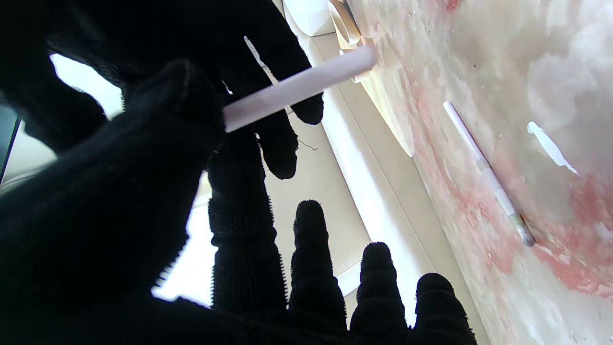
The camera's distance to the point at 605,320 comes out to 162 mm.
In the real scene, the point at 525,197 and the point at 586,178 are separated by 66 mm, point to point.
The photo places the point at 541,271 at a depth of 215 mm.
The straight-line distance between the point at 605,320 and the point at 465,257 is 241 mm.
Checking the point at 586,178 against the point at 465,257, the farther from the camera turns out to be the point at 465,257.
